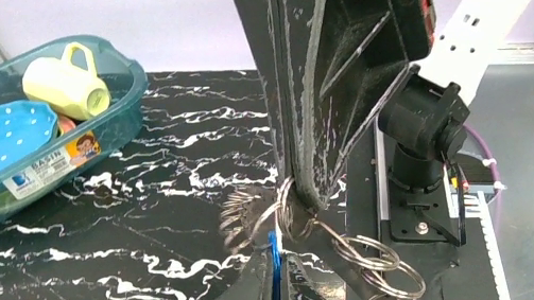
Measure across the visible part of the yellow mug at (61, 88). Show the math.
Real size ~ 9.8 cm
Opposite edges: (37, 100), (96, 73)
Apparent size = sqrt((96 - 37)**2 + (100 - 73)**2) = 65 px
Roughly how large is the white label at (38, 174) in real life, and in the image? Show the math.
Real size ~ 8.4 cm
Opposite edges: (11, 191), (70, 156)
Apparent size = sqrt((70 - 11)**2 + (191 - 156)**2) = 69 px
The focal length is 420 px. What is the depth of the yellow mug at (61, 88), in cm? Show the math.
Distance = focal length * real size / apparent size = 420 * 9.8 / 65 = 63.3 cm
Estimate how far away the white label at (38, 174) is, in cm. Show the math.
Distance = focal length * real size / apparent size = 420 * 8.4 / 69 = 51.1 cm
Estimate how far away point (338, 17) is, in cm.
15.1
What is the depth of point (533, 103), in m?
0.611
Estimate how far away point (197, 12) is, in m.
0.701
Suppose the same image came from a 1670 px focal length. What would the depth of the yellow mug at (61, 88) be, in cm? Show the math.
Distance = focal length * real size / apparent size = 1670 * 9.8 / 65 = 251.8 cm
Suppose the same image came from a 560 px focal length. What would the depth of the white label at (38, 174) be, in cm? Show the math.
Distance = focal length * real size / apparent size = 560 * 8.4 / 69 = 68.2 cm
